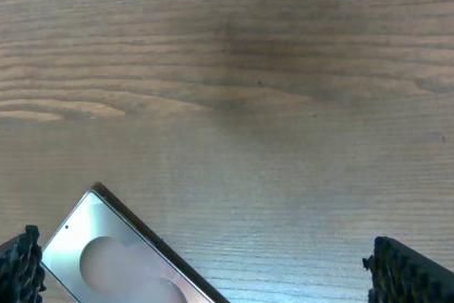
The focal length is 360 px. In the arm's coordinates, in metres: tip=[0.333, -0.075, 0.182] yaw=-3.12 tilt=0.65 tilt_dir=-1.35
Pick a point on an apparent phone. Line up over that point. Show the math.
Apparent phone: at (131, 280)
Spot straight below the gripper: (248, 218)
Gap right in the picture ≈ -0.093 m
Gap up in the picture ≈ -0.050 m
Picture right, in the arm's axes = (cos(yaw), sin(yaw)) = (cos(-3.12), sin(-3.12)) = (-1.000, -0.022)
Picture up, in the arm's axes = (-sin(yaw), cos(yaw)) = (0.022, -1.000)
Move = gap right × picture right + gap up × picture up = -0.093 × (-1.000, -0.022) + (-0.050) × (0.022, -1.000) = (0.092, 0.052) m
New position = tip + move = (0.333, -0.075) + (0.092, 0.052) = (0.425, -0.023) m
Length of the move = √(0.092² + 0.052²) = 0.106 m
Lined up to begin with (within 0.02 m)? 0.106 ≥ 0.02, so no
